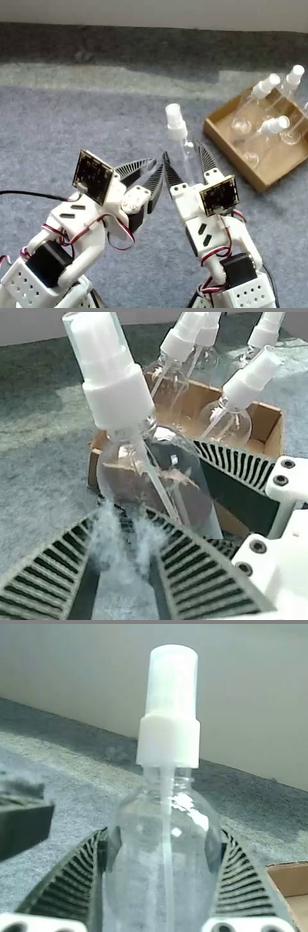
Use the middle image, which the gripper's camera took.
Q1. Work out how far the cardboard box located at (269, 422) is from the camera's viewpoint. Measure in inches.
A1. Close to 16.8 in.

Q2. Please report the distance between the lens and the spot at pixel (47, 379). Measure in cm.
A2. Maybe 45.9 cm.

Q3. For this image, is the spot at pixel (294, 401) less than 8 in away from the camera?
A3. no

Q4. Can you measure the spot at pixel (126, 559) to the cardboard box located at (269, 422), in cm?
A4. They're about 34.2 cm apart.

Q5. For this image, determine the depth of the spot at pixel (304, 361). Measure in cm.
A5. 62.1 cm, roughly.

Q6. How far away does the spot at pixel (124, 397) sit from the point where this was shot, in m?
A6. Maybe 0.145 m.

